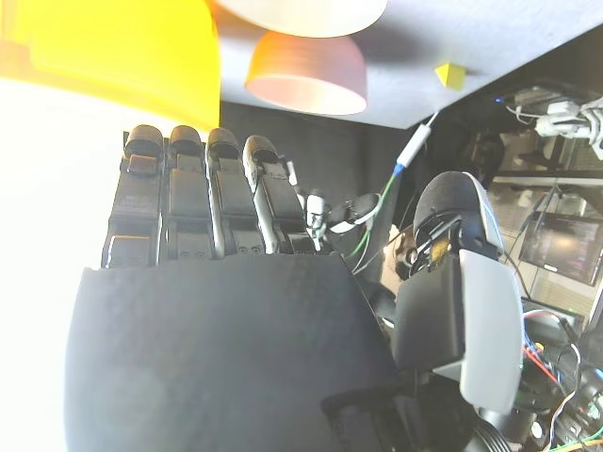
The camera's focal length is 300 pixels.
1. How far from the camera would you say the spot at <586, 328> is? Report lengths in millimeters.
I'd say 391 mm.
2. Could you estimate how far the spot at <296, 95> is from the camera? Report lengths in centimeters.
Roughly 40.6 cm.
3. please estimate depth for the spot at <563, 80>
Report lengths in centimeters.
It's roughly 75.6 cm from the lens.
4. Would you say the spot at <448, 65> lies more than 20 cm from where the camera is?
yep
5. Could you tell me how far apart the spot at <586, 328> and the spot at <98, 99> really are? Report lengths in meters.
About 0.595 m apart.
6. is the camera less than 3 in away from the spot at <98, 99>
nope
